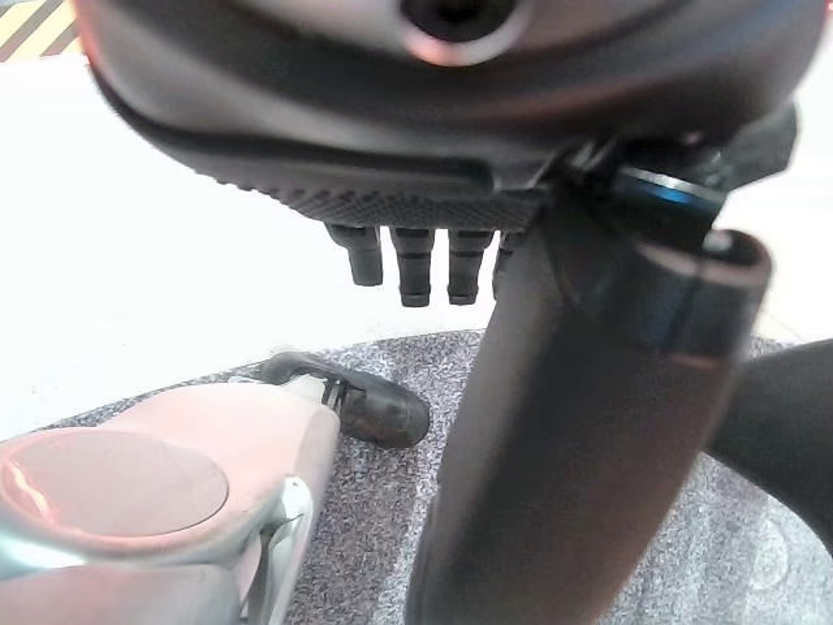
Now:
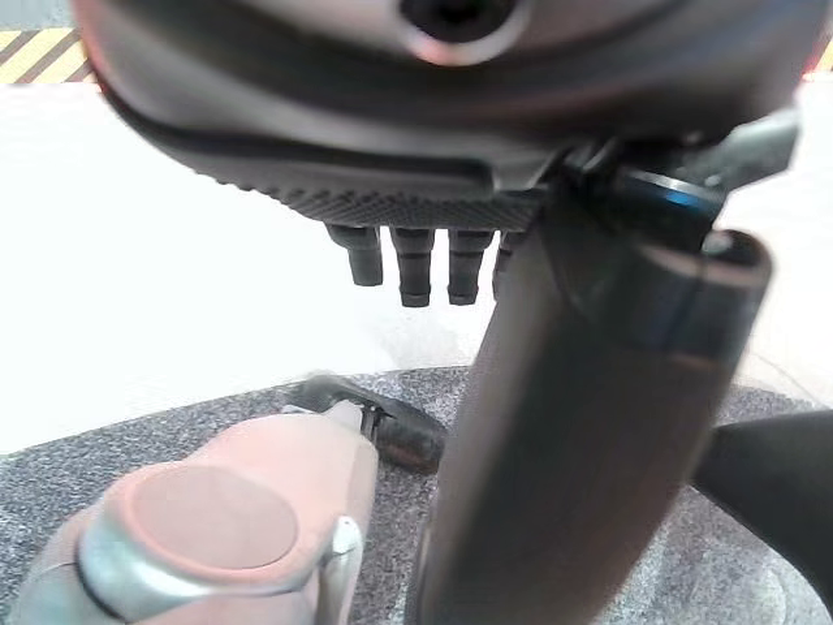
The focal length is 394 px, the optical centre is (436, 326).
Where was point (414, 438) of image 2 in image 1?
[386, 410]
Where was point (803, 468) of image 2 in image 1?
[794, 405]
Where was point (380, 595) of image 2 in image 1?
[363, 576]
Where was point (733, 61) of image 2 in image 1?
on the gripper
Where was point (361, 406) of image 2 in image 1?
[324, 380]
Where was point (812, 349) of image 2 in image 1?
[800, 291]
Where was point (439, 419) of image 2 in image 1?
[412, 390]
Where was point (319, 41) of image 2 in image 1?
on the gripper
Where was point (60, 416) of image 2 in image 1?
[7, 414]
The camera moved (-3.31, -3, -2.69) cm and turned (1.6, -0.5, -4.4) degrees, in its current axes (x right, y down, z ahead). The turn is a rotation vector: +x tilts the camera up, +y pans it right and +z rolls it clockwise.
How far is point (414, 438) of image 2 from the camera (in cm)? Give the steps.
Same point in image 1: (386, 410)
Lens distortion: small
With the camera's turn undone = (386, 410) rotated by (-1.6, 0.5, 4.4) degrees = (382, 417)
Shift in x = 382 - 414 = -32 px
Pixels from centre = 382 - 436 = -54 px
Depth = (focal length * move right - pixels from centre * move ahead) / shift = (394 * (-3.31) - (-54) * (-2.69)) / (-32) = (-1304.14 - 145.26) / (-32) = -1449.4 / (-32) = 45.3 cm
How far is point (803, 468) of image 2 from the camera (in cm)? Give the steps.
Same point in image 1: (794, 405)
Lens distortion: small
With the camera's turn undone = (794, 405) rotated by (-1.6, 0.5, 4.4) degrees = (795, 445)
Shift in y = 445 - 468 = -23 px
Pixels from centre = 445 - 326 = 119 px
Depth = (focal length * move down - pixels from centre * move ahead) / shift = (394 * (-3) - 119 * (-2.69)) / (-23) = (-1182 - (-320.11)) / (-23) = -861.89 / (-23) = 37.5 cm
